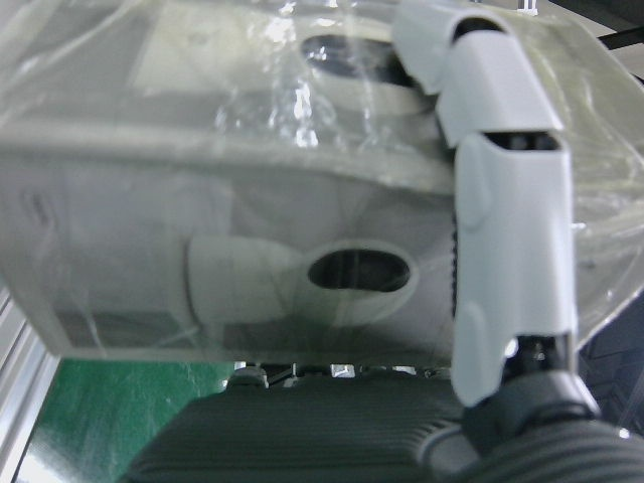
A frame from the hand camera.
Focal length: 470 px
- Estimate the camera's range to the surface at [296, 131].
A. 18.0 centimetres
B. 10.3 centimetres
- B.
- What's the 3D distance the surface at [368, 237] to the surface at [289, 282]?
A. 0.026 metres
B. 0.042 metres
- A.
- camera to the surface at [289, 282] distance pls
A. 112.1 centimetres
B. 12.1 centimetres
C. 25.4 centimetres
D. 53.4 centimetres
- B.
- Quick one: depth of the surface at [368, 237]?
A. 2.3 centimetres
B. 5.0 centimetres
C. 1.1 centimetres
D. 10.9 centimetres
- D.
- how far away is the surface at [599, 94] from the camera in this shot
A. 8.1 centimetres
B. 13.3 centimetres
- B.
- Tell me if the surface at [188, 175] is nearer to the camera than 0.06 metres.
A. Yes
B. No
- B.
